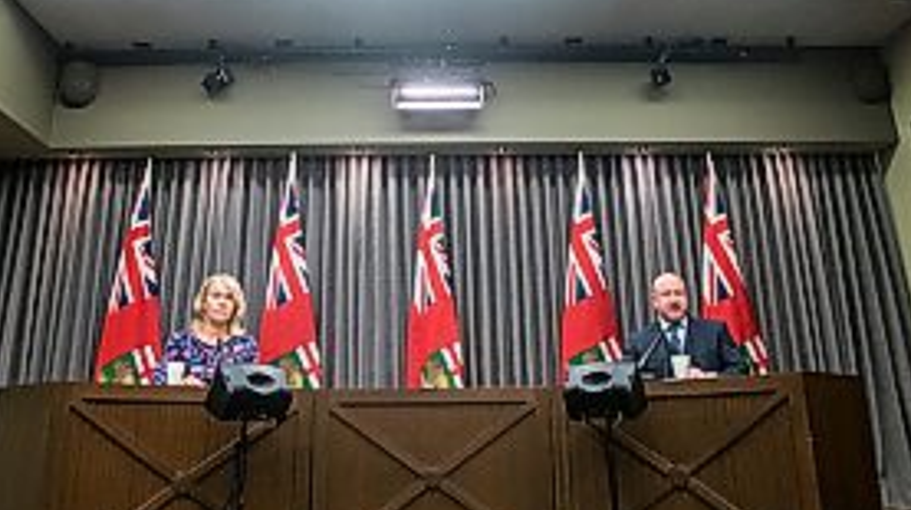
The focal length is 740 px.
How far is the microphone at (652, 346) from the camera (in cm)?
407.8
